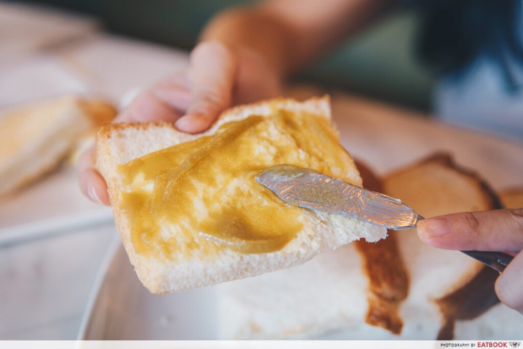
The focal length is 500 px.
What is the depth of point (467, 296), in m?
0.22
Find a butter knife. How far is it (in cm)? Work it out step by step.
Pixel: (351, 202)
Edges: (259, 173), (510, 259)
Span in the image = sqrt((510 - 259)**2 + (259 - 173)**2) = 265 px
True span ~ 10.0 cm
Distance from the camera = focal length * true span / span in the image = 500 * 10.0 / 265 = 18.9 cm
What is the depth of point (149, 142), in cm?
21.5
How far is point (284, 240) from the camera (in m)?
0.19
